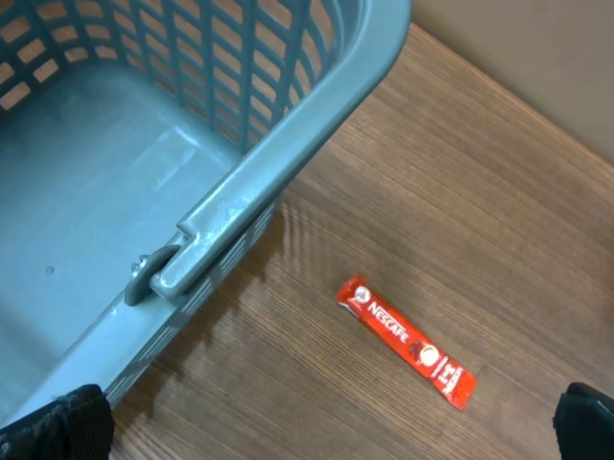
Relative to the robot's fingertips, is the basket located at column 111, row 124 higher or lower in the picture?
higher

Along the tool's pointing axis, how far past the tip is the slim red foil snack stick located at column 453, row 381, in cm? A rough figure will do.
25

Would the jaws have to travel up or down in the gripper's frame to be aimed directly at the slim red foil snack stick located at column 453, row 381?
down

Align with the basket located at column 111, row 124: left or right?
left

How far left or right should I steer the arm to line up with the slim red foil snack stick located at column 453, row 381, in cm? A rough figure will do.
right by 11

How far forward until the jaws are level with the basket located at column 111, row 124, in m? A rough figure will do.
0.35

